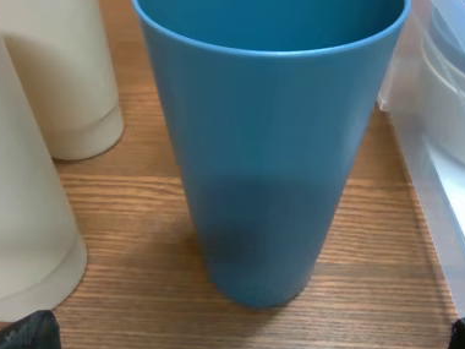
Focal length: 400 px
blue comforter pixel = Not in the image
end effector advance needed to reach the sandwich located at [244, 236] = Sandwich not found
horizontal and vertical fingertip correction for the blue cup located at [268, 129] = 0.4cm right, then 3.5cm up
